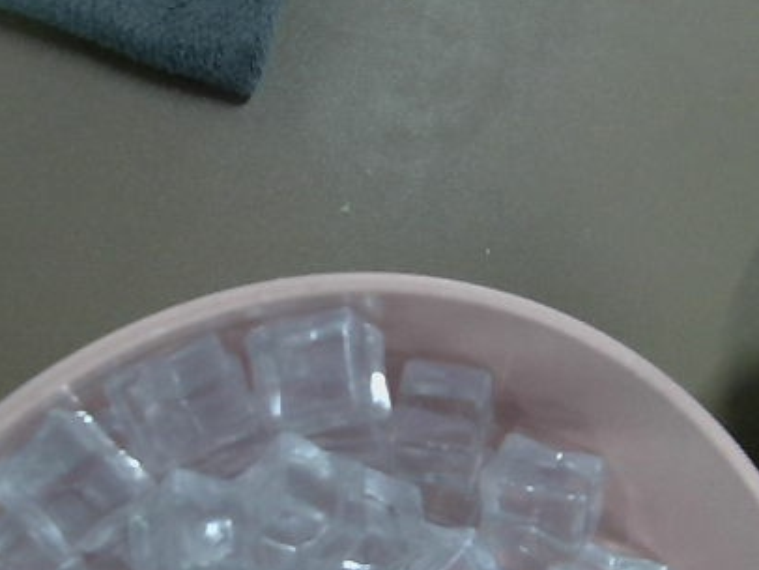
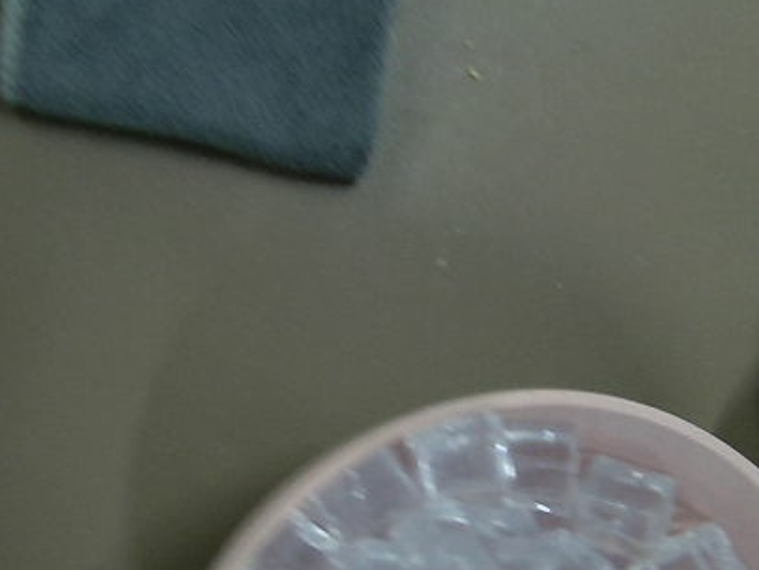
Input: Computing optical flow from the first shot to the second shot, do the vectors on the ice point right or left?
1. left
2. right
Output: 2.
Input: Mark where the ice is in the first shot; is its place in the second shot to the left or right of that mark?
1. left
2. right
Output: 2.
